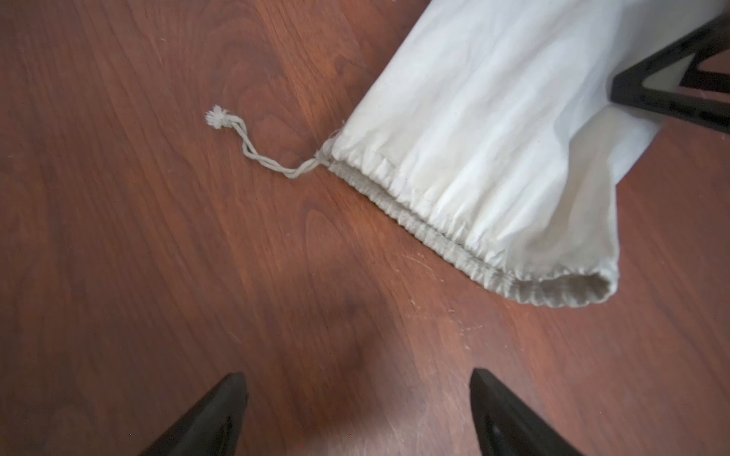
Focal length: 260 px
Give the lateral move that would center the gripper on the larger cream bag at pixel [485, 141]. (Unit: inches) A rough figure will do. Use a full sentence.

In the left-right direction, the larger cream bag is displaced from the claw by 3 inches to the right.

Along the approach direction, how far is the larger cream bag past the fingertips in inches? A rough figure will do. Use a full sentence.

Depth-wise, along the approach, the larger cream bag lies in front of the fingers by 3 inches.

